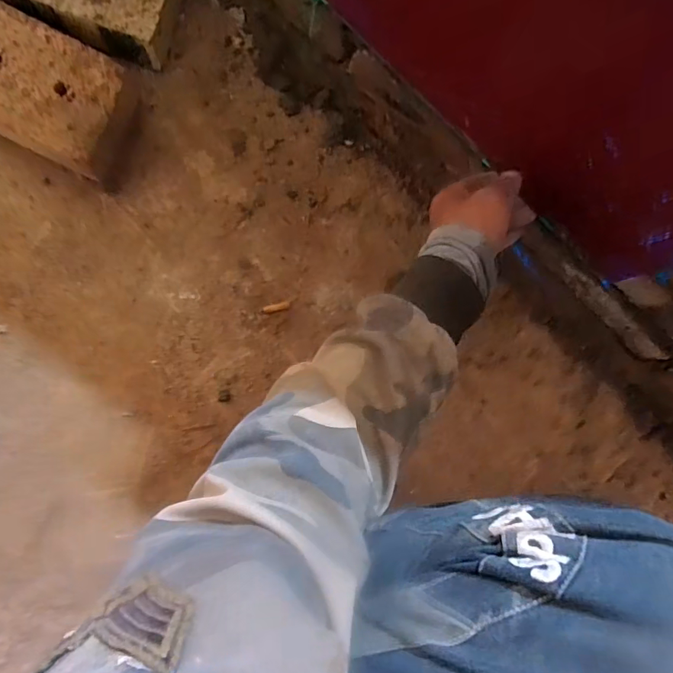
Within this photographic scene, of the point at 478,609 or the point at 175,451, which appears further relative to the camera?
the point at 175,451

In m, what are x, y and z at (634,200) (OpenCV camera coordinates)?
(0.234, -0.104, 0.404)

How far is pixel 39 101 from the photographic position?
0.472m

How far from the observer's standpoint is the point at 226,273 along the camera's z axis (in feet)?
1.781

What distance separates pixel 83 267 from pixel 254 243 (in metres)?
0.196

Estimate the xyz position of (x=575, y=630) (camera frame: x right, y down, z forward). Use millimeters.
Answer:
(104, 129, 201)

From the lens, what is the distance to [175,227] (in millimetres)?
539

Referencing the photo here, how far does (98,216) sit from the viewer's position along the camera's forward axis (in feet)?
1.730

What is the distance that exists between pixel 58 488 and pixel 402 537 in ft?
1.345

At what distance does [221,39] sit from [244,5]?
4.5 centimetres

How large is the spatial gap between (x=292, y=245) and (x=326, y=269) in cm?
4.8

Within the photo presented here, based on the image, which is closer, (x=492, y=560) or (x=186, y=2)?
(x=492, y=560)

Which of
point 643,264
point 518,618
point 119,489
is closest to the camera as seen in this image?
point 518,618

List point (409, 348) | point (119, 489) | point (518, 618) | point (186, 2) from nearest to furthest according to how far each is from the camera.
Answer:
point (518, 618)
point (409, 348)
point (119, 489)
point (186, 2)

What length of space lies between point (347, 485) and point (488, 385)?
1.275 ft

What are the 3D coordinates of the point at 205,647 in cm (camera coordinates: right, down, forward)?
(-4.4, 10.4, 14.3)

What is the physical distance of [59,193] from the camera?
520mm

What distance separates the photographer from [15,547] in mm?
481

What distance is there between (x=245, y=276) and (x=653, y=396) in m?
0.537

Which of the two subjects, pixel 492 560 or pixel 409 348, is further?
pixel 409 348

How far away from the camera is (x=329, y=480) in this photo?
0.259 metres

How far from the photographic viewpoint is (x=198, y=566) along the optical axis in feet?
0.619

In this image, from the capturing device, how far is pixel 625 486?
0.652 meters
